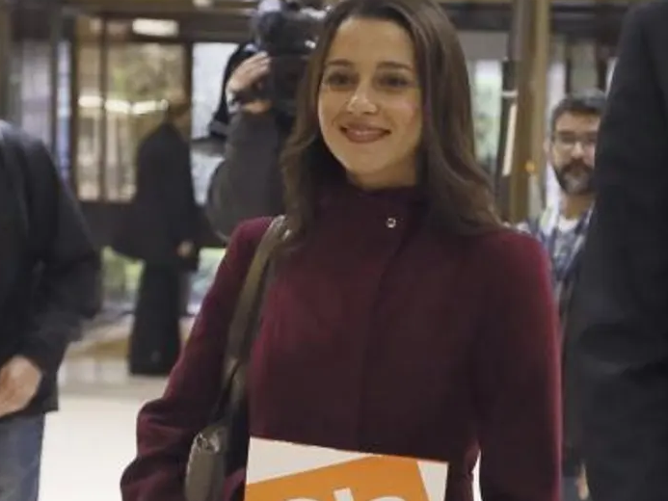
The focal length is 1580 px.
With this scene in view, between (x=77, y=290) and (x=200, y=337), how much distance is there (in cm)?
163

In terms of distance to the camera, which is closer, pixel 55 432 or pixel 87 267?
pixel 87 267

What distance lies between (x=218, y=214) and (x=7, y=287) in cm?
58

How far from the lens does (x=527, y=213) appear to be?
845 cm

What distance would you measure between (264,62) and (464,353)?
2.04 metres

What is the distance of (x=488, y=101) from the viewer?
8.86 m

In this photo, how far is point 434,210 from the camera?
1.99 m

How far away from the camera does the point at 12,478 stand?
3.66 m

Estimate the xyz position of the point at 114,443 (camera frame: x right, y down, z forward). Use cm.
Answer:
(-105, 92, 752)

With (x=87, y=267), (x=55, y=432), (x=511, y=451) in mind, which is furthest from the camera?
(x=55, y=432)

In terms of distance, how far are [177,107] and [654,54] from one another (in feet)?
25.6

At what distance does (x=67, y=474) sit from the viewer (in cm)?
682

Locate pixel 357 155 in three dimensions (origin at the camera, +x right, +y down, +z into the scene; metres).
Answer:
(0.03, -0.12, 1.97)

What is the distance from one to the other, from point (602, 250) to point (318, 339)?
455mm

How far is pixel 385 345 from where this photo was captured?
1941 millimetres

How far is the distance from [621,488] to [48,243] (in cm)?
235

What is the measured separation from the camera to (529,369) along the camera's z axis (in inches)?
76.0

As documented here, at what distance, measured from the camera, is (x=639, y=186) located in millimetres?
1592

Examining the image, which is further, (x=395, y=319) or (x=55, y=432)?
(x=55, y=432)

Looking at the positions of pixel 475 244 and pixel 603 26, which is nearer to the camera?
pixel 475 244

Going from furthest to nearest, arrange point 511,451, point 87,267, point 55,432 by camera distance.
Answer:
point 55,432 → point 87,267 → point 511,451

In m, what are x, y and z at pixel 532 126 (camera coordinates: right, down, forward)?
(1.05, -0.65, 8.37)

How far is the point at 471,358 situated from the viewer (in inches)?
76.8
